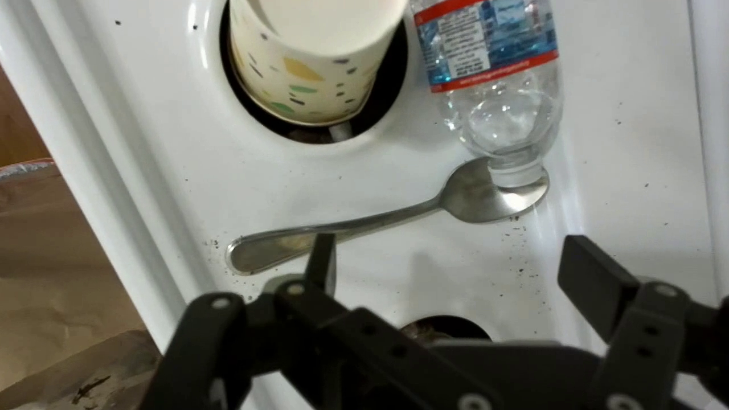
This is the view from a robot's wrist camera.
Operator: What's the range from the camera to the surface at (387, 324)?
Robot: Approx. 9.4 cm.
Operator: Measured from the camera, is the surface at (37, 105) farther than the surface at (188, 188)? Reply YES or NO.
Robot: NO.
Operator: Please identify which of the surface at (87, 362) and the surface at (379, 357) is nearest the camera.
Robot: The surface at (379, 357).
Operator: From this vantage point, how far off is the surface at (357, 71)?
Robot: Approx. 16.2 cm.
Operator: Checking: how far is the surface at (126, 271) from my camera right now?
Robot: Approx. 20.7 cm.
